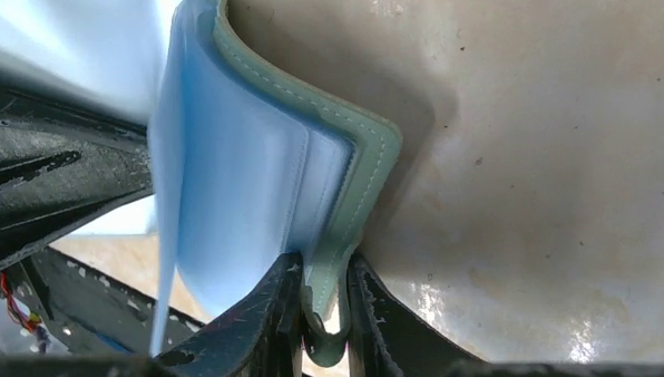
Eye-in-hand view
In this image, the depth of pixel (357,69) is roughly 0.119 meters.
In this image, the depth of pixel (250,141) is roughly 0.127 meters.
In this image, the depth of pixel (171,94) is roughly 0.139 meters.
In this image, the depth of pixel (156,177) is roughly 0.152 meters.
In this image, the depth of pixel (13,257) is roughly 0.154 meters.
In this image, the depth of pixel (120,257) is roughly 0.274 meters.
